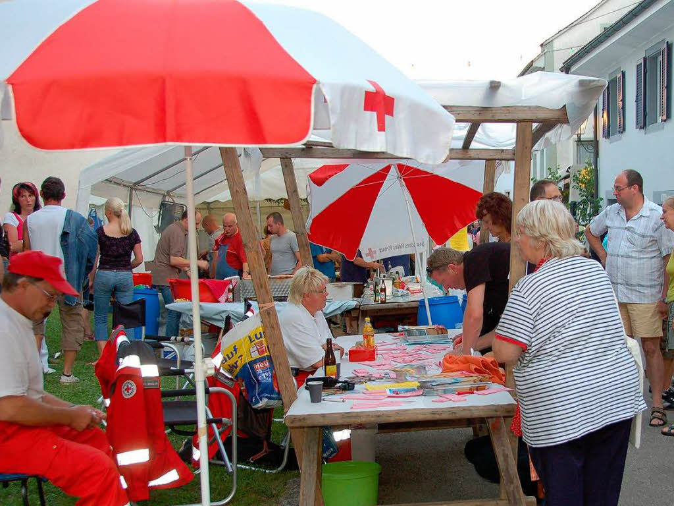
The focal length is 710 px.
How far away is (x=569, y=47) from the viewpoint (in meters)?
29.8

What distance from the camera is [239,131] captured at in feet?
7.61

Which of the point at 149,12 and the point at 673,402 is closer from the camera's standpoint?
the point at 149,12

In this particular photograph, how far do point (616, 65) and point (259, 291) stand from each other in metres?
18.6

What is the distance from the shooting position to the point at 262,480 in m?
4.95

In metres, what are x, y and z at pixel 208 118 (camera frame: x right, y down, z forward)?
(-0.41, -0.43, 2.30)

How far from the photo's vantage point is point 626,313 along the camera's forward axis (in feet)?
20.8

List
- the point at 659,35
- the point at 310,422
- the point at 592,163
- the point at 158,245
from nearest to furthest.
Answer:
the point at 310,422, the point at 158,245, the point at 659,35, the point at 592,163

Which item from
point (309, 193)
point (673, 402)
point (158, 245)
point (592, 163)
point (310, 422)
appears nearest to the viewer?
point (310, 422)

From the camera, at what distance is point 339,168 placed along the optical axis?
8.27 meters

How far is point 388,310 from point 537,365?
5131 millimetres

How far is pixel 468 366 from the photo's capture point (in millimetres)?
4285

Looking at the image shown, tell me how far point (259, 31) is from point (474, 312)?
2370 millimetres

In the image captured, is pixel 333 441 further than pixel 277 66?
Yes

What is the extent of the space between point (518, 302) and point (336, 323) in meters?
6.31

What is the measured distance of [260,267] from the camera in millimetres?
3992

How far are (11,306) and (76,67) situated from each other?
150 centimetres

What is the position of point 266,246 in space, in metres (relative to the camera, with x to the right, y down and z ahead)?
(-0.95, -0.09, 9.71)

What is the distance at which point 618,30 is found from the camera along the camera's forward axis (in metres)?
17.5

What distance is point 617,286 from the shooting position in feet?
20.8

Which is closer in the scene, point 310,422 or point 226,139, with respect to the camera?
point 226,139

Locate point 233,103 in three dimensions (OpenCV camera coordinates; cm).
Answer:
(-34, -49, 233)

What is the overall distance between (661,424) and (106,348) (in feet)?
14.5
